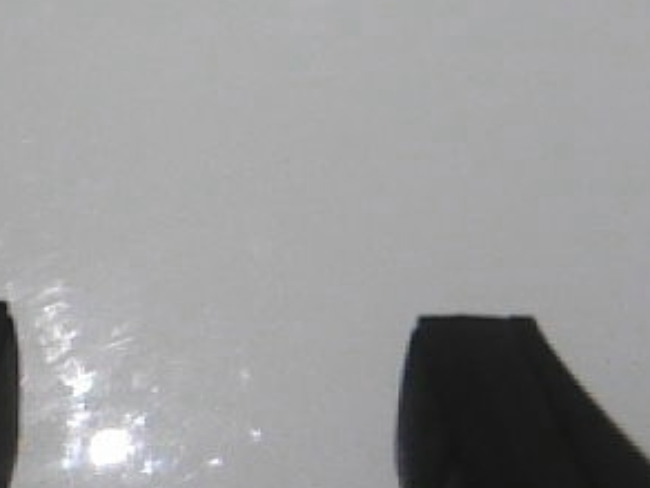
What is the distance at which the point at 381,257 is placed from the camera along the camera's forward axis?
484 millimetres

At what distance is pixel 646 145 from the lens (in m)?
0.540

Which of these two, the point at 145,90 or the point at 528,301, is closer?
the point at 528,301

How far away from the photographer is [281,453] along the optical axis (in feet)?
1.376

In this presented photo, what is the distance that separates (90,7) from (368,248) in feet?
0.712

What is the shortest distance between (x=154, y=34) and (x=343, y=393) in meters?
0.234

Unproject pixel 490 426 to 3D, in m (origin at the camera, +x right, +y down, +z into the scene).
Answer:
(0.014, 0.016, 0.098)

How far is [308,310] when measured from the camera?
0.462 m

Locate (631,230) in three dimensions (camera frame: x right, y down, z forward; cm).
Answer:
(13.5, -0.7, 50.4)

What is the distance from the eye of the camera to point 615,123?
0.549 m

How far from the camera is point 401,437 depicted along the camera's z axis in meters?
0.118

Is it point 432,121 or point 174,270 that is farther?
point 432,121

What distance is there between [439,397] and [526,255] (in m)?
0.396

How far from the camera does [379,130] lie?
53.4 cm

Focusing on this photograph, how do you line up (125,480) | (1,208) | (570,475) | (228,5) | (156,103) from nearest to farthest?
1. (570,475)
2. (125,480)
3. (1,208)
4. (156,103)
5. (228,5)

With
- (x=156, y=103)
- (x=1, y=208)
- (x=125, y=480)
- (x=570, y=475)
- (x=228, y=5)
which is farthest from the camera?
(x=228, y=5)

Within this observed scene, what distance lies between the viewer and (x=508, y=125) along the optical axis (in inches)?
21.36

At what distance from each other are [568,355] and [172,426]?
6.36 inches

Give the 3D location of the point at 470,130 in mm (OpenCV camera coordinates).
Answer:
(71, -56, 539)

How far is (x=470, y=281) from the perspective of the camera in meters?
0.479

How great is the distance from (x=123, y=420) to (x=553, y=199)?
22.1cm

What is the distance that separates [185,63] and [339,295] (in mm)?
163
